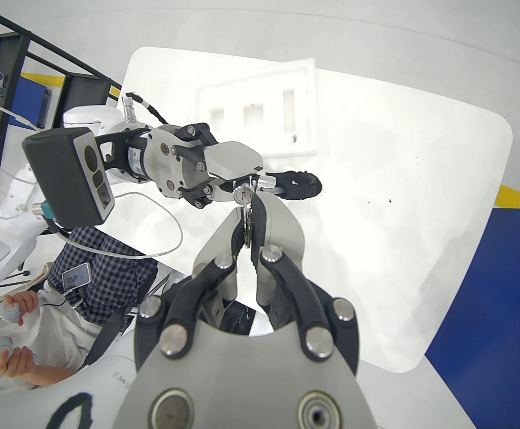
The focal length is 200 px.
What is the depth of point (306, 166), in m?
0.458
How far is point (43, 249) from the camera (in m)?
1.491
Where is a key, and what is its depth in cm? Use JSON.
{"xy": [246, 228], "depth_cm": 12.0}
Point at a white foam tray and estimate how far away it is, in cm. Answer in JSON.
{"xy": [302, 122], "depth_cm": 43.0}
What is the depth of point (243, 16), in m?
1.140
